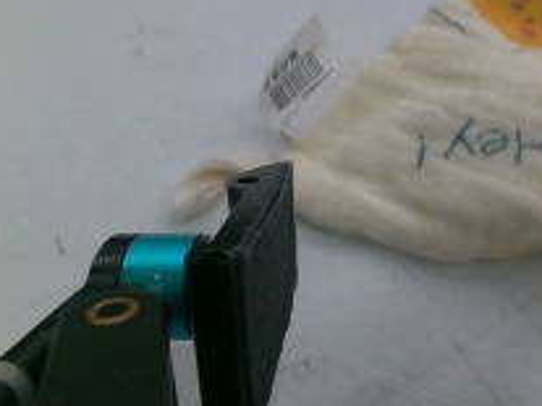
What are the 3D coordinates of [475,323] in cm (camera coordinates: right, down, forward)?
(4.8, 2.8, 12.8)

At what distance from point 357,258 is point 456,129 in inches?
1.54

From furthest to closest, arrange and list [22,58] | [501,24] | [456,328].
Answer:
1. [22,58]
2. [501,24]
3. [456,328]

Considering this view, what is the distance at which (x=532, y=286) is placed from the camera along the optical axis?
0.430 feet

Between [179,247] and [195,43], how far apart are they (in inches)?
4.92

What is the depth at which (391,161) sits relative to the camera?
0.437 feet

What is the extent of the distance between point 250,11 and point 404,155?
9.6 cm

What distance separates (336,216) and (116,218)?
55 millimetres

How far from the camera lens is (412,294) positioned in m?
0.133

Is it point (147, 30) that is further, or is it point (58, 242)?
point (147, 30)

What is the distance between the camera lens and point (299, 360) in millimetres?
125

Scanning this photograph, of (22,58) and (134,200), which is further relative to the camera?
(22,58)

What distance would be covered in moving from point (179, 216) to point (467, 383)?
0.263 feet

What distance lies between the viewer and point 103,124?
0.170m

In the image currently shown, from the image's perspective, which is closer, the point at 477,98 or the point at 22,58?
the point at 477,98

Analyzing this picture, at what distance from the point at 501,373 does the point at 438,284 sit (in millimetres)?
25

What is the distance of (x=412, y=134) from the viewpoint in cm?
13.3

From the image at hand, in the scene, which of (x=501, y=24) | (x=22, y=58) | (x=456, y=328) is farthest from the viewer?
(x=22, y=58)

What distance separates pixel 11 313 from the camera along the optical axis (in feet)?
0.447

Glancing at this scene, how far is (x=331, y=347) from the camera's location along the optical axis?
12.7 centimetres

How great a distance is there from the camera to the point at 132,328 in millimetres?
68

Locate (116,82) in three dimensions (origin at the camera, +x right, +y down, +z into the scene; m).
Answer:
(-0.045, -0.036, 0.180)

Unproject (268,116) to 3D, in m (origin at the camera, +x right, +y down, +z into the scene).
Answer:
(0.000, -0.025, 0.166)
